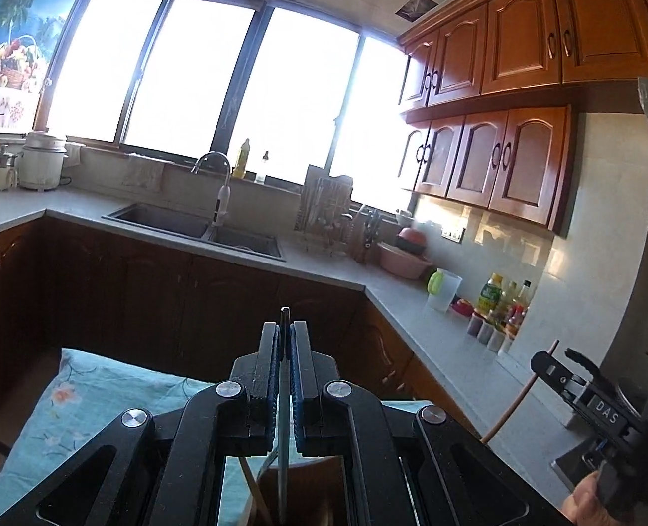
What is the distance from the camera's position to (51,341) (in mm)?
1009

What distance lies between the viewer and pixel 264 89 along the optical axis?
1.616m

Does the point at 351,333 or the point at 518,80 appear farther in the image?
the point at 351,333

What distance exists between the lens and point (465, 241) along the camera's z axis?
151.3 centimetres

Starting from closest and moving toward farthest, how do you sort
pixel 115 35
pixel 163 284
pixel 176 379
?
1. pixel 176 379
2. pixel 163 284
3. pixel 115 35

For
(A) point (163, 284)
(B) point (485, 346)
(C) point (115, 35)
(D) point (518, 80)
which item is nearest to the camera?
(D) point (518, 80)

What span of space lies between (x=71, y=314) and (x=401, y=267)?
165.8 cm

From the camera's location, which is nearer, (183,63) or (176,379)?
(176,379)

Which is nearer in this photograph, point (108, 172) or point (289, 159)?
point (108, 172)

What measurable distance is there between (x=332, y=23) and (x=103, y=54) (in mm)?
1519

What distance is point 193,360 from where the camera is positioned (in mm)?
1213

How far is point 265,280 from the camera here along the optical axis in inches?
46.63

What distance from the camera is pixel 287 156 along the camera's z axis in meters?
1.755

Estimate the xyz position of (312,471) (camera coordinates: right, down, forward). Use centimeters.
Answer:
(-0.3, 19.5, 24.0)

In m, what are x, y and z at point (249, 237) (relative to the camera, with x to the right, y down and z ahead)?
(-0.355, -0.122, 1.429)

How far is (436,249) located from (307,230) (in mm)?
779

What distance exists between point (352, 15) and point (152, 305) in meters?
2.033

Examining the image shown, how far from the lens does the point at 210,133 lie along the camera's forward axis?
1.620m

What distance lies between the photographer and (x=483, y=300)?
3.923ft

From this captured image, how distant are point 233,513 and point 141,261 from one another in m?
1.021

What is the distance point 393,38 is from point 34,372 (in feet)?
9.235

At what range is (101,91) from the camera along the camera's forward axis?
1.321m

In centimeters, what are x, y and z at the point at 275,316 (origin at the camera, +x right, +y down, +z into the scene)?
(-19.4, 22.2, 123.9)
